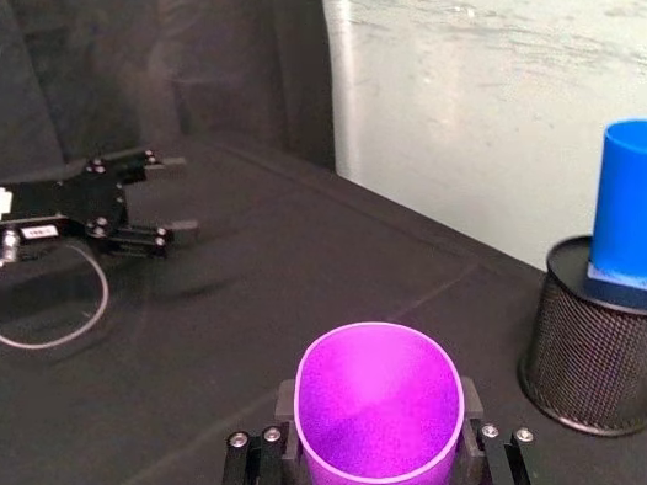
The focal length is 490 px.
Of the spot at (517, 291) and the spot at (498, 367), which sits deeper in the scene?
The spot at (517, 291)
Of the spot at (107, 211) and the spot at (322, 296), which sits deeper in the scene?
The spot at (322, 296)
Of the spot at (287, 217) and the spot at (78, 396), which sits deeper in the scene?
The spot at (287, 217)
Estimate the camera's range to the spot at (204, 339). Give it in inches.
15.6 inches
